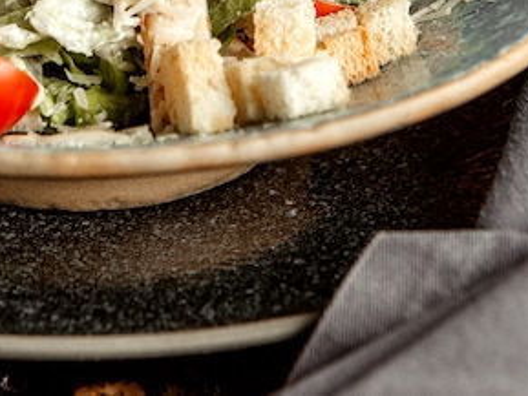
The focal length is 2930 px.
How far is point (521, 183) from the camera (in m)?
0.68
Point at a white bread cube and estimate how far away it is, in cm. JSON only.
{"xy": [190, 88], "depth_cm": 65.6}
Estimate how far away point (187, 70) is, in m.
0.66
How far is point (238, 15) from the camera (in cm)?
70.4
